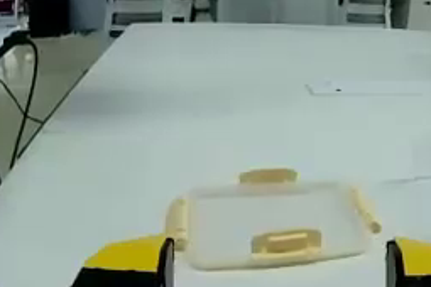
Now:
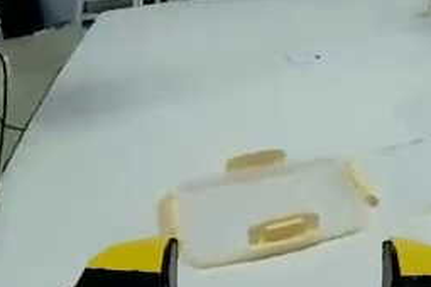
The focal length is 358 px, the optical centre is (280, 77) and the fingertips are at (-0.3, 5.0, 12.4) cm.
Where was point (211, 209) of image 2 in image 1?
[221, 216]
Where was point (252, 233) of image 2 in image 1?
[255, 243]
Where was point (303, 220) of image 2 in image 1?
[306, 235]
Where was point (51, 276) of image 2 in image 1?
[52, 261]
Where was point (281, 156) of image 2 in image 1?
[292, 176]
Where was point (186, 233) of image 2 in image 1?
[193, 236]
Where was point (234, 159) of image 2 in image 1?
[247, 173]
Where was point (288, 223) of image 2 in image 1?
[291, 237]
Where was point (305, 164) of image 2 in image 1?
[314, 186]
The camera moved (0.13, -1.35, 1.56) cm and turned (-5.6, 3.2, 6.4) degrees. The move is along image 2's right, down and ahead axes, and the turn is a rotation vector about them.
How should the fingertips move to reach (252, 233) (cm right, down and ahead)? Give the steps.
In image 1: (255, 243)
Lens distortion: too large to triangulate
Depth by eye ≈ 26.6 cm
Right of the camera ≈ -2.2 cm
Down from the camera ≈ 12.5 cm
Offset = (right, down, depth) - fingertips = (-2.2, 12.5, 26.6) - (-0.3, 5.0, 12.4) = (-1.9, 7.5, 14.2) cm
Would the fingertips close on that exact spot? no
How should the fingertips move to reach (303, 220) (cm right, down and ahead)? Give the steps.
In image 1: (306, 235)
Lens distortion: too large to triangulate
Depth by eye ≈ 27.4 cm
Right of the camera ≈ 1.8 cm
Down from the camera ≈ 11.6 cm
Offset = (right, down, depth) - fingertips = (1.8, 11.6, 27.4) - (-0.3, 5.0, 12.4) = (2.1, 6.6, 15.0) cm
Would the fingertips close on that exact spot? no
